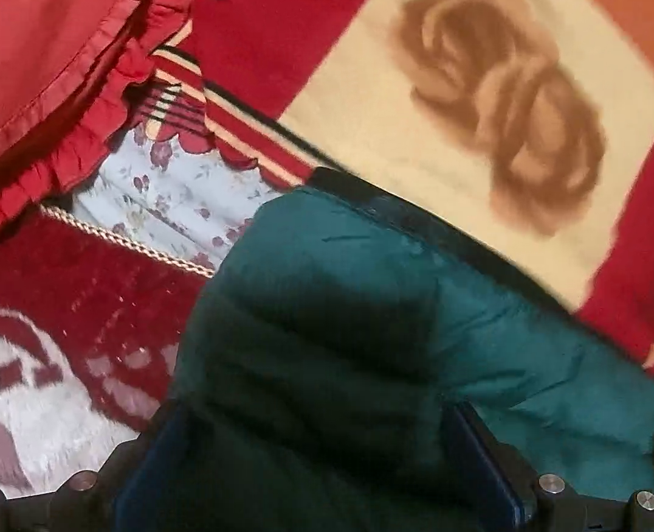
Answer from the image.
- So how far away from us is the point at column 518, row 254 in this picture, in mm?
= 254
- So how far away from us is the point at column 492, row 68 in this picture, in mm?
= 234
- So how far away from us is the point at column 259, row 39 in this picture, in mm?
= 226
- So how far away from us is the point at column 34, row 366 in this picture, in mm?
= 176
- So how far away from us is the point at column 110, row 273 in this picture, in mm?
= 244
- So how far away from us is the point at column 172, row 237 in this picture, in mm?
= 272
